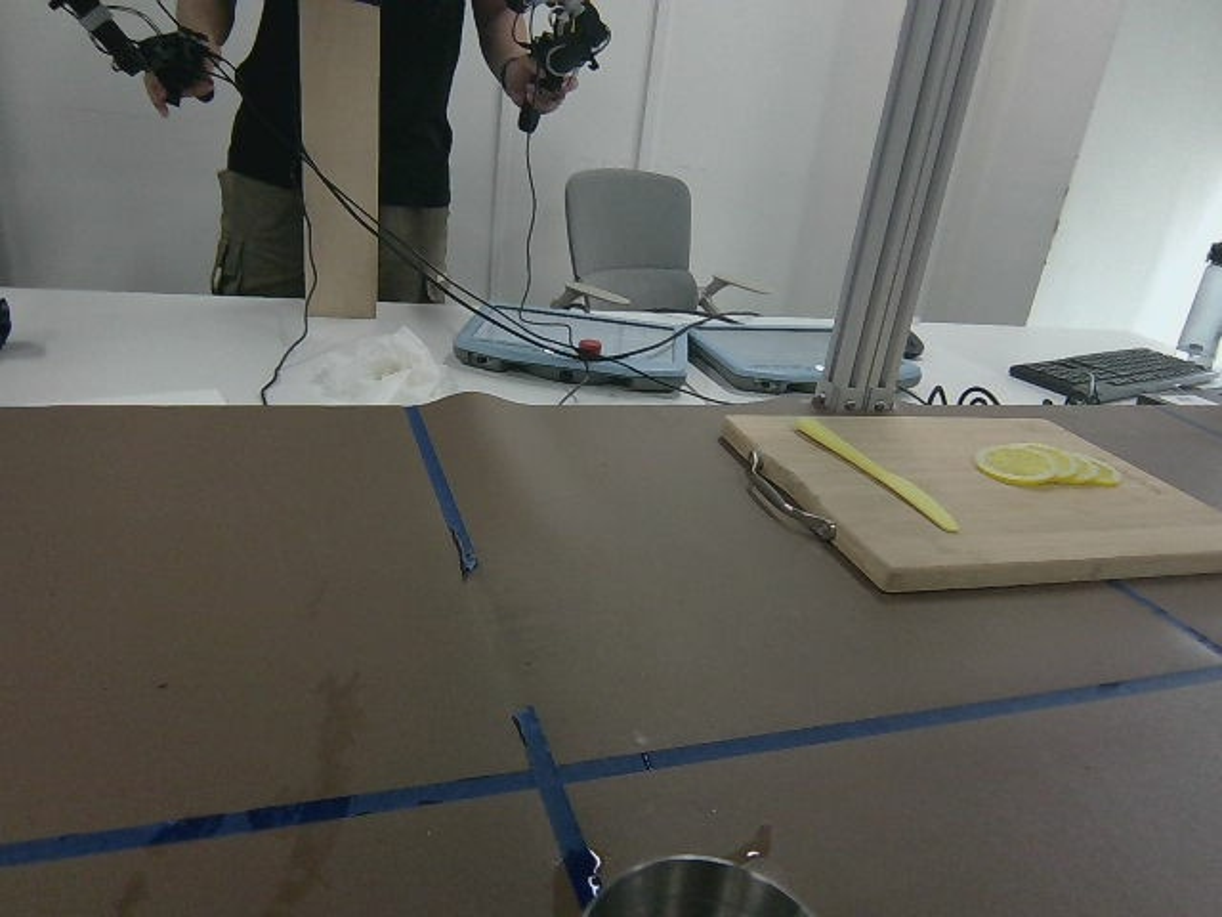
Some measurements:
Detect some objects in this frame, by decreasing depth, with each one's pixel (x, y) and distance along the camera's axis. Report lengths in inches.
- gray office chair: [629, 230], 90.3 in
- black keyboard: [1119, 375], 56.1 in
- blue plastic case: [749, 358], 47.4 in
- blue plastic case: [531, 341], 44.7 in
- wooden plank: [338, 41], 43.3 in
- clear plastic bag: [398, 367], 39.3 in
- yellow knife: [812, 428], 27.0 in
- lemon slice: [1024, 465], 26.4 in
- wooden cutting board: [1146, 526], 24.2 in

